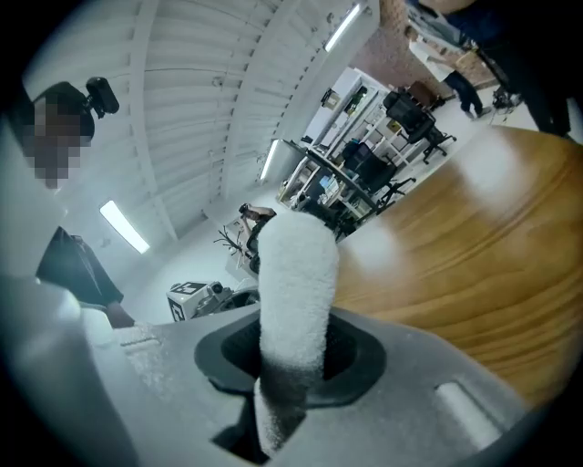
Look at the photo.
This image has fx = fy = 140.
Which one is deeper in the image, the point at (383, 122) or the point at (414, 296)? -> The point at (383, 122)
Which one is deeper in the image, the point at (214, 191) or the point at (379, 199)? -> The point at (214, 191)
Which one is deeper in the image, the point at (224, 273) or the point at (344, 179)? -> The point at (224, 273)
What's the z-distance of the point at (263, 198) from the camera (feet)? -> 13.1 feet
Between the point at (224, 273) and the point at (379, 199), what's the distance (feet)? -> 10.8 feet
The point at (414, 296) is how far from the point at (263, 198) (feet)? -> 13.6 feet
